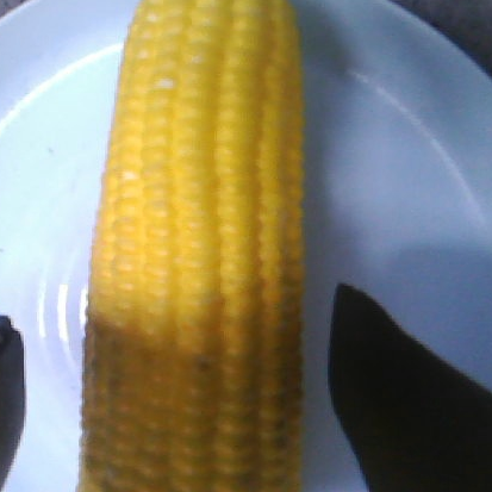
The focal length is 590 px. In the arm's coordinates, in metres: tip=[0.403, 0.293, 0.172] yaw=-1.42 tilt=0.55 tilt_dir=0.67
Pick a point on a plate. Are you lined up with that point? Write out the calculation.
Plate: at (430, 200)
Going straight down, the gripper lands at: (183, 354)
Error right in the image ≈ 0.051 m
Error up in the image ≈ 0.032 m
Image right, in the arm's axes = (cos(yaw), sin(yaw)) = (cos(-1.42), sin(-1.42)) = (0.150, -0.989)
Image up, in the arm's axes = (-sin(yaw), cos(yaw)) = (0.989, 0.150)
Move = error right × image right + error up × image up = 0.051 × (0.150, -0.989) + 0.032 × (0.989, 0.150) = (0.039, -0.046) m
Target = tip + move = (0.403, 0.293) + (0.039, -0.046) = (0.442, 0.247) m
Length of the move = √(0.039² + (-0.046)²) = 0.060 m
Lined up (within 0.02 m)? 0.060 ≥ 0.02, so no
